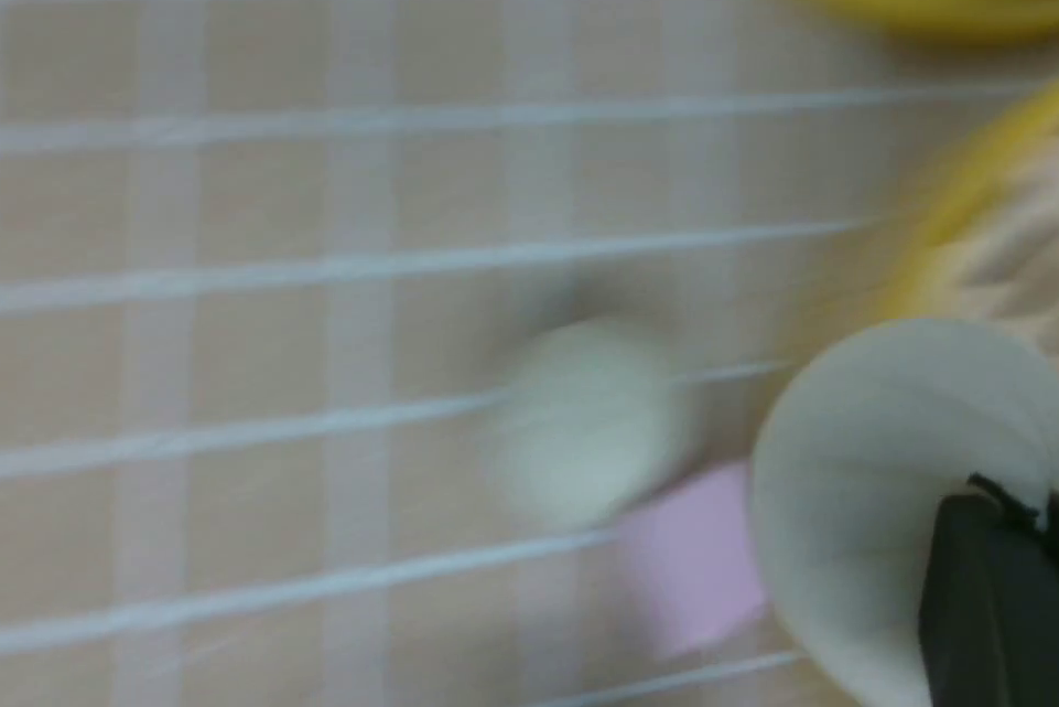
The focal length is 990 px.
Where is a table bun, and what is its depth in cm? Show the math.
Pixel: (589, 421)
Endpoints: (543, 335), (627, 503)
Size in the image = sqrt((627 - 543)**2 + (503 - 335)**2) = 188 px
Actual size ~ 4.6 cm
Depth = focal length * actual size / size in the image = 990 * 4.6 / 188 = 24.2 cm
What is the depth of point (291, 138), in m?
0.267
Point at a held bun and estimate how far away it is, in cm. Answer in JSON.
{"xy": [881, 454], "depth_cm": 11.9}
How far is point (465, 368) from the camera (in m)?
0.267
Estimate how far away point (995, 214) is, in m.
0.275
